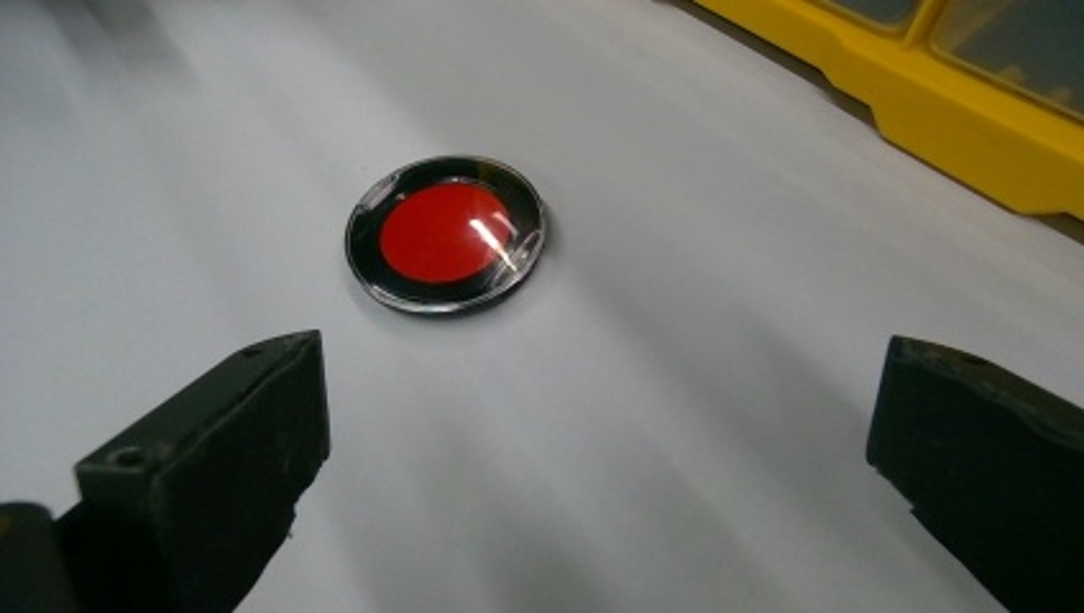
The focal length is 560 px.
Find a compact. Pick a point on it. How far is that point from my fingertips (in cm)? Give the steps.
Where the fingertips would meet: at (584, 349), depth ≈ 11.2 cm
Compact: at (446, 228), depth ≈ 17.1 cm
Forward = object depth − fingertip depth = 17.1 − 11.2 = 5.9 cm
Right of the fingertips ≈ -3.8 cm
Down from the fingertips ≈ -3.3 cm
Total distance = √(forward² + right² + down²) = √(5.9² + (-3.8)² + (-3.3)²) = 7.8 cm
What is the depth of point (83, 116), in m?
0.225
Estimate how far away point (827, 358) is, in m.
0.148
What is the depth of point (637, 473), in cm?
13.4
